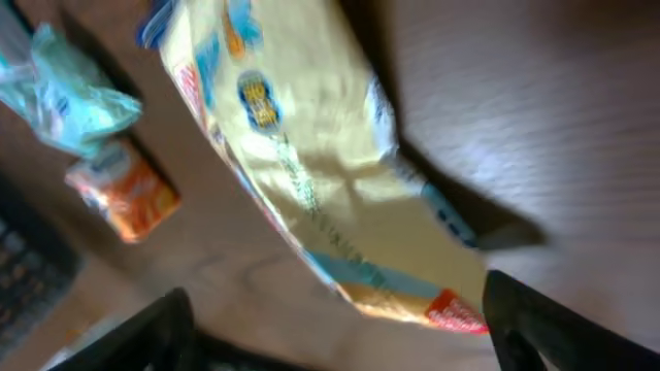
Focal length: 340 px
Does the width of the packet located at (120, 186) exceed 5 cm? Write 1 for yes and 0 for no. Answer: 1
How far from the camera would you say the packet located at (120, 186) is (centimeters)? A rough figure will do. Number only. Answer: 26
